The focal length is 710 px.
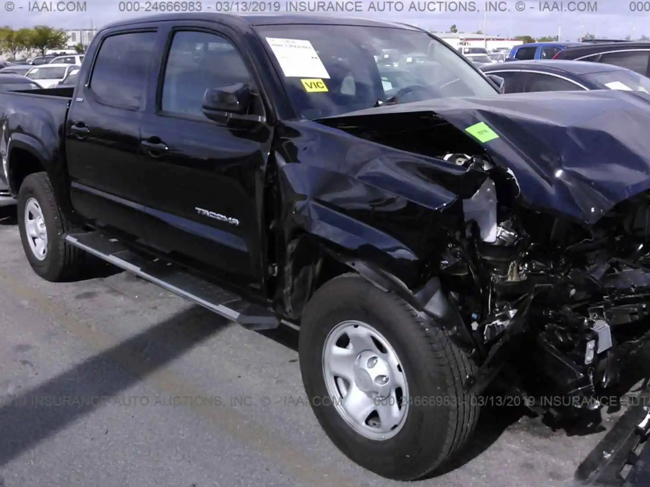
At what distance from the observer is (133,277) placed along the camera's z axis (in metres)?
6.07

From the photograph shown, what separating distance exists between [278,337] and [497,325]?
7.18 ft

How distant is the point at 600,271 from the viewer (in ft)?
9.52

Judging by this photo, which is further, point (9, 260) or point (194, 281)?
point (9, 260)

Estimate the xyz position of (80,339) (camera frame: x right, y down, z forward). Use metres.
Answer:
(-1.61, 0.64, 4.79)

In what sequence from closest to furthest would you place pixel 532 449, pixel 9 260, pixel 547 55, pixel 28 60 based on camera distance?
pixel 532 449, pixel 9 260, pixel 547 55, pixel 28 60

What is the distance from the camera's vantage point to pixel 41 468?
3.35 meters

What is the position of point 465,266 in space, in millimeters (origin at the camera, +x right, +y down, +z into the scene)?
(545, 91, 2734)

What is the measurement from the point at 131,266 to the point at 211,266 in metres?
0.92

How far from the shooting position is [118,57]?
4866mm

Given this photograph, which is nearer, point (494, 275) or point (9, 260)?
point (494, 275)

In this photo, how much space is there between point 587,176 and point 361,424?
144 cm

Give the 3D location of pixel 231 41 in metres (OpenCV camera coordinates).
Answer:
(-0.49, -1.07, 3.79)

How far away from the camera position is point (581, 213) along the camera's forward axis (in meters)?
2.62

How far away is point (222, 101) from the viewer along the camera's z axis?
3.40m

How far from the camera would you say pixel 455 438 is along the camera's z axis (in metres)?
2.83

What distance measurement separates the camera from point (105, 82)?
195 inches

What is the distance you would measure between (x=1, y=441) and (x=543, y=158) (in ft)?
9.55

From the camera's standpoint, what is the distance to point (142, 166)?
4.35 meters

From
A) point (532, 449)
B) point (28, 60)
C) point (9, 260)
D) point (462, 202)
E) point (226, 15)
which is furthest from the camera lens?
point (28, 60)

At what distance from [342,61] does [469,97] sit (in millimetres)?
724

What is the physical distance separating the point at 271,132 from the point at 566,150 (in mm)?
1390
